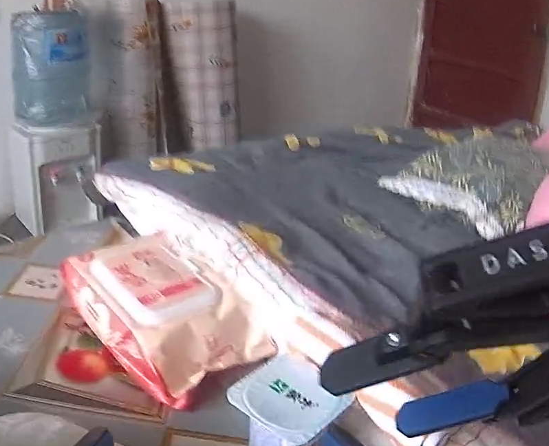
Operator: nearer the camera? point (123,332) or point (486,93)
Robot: point (123,332)
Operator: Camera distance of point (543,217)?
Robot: approx. 0.480 metres
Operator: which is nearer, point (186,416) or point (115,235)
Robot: point (186,416)
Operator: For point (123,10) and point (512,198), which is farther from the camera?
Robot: point (123,10)
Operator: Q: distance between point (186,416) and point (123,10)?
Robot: approx. 1.619 metres
